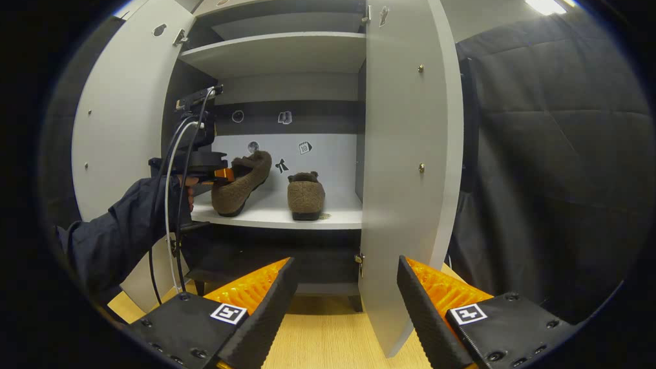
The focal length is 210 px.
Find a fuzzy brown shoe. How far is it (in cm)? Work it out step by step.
Location: (306, 191)
Opposite edges: (287, 195), (324, 195)
Span in pixels = 324 - 287 = 37 px
Actual span ≈ 7.7 cm
Distance = focal length · actual span / span in pixels = 210 · 7.7 / 37 = 43.7 cm
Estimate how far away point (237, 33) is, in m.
0.46
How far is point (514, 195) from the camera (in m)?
0.70
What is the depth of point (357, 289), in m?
0.41
